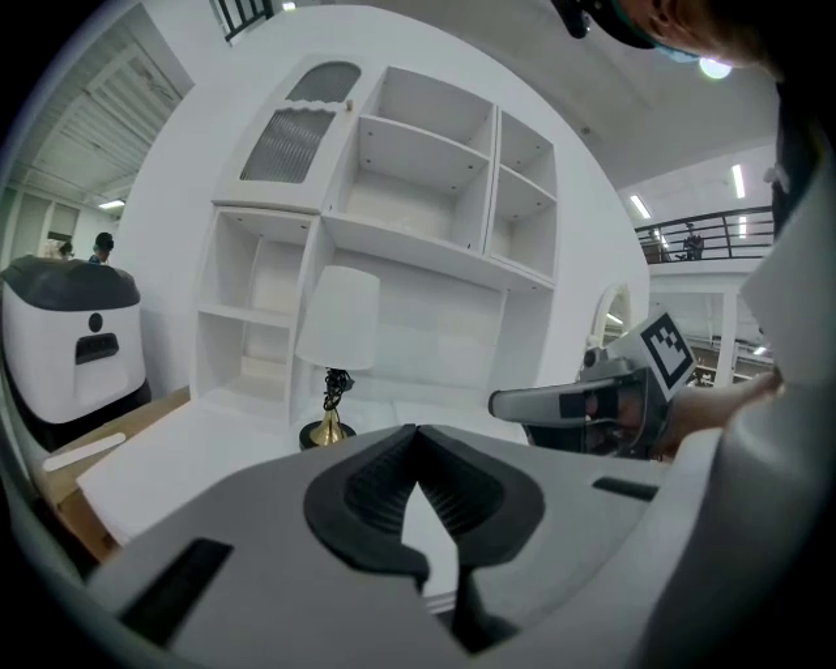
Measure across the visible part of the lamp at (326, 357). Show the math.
Physical size ≈ 13.6 cm
Endpoints: (296, 355), (372, 362)
Size in the image = √((372 − 296)² + (362 − 355)²) = 76 px
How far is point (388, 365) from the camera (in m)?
0.71
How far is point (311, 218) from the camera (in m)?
0.37
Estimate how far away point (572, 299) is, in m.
0.92
